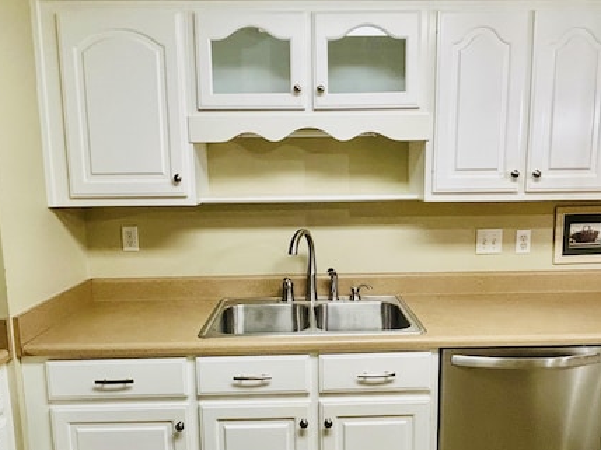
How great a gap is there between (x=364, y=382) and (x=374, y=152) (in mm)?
1010

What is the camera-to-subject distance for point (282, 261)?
7.51 ft

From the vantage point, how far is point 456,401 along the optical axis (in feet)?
5.59

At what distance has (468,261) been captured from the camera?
228 centimetres

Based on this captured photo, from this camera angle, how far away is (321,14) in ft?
6.15

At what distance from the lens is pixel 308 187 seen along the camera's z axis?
224 cm

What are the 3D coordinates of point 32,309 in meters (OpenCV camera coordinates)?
(-0.94, 0.30, 1.78)

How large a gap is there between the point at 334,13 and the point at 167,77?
659 mm

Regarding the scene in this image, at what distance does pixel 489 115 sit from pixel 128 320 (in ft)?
5.31

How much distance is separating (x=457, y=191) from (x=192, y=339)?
45.4 inches

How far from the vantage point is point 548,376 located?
1680 millimetres

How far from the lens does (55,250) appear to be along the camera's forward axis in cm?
200

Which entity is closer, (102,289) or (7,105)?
(7,105)

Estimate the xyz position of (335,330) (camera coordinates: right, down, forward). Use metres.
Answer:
(0.16, 0.47, 2.21)

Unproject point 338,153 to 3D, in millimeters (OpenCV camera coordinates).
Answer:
(170, -313, 2225)

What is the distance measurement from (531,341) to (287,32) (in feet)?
4.58

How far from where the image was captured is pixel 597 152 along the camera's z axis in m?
1.95

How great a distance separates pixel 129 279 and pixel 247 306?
56 centimetres

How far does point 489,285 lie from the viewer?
2261mm

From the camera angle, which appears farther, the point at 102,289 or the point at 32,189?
the point at 102,289

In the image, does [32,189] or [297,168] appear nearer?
[32,189]
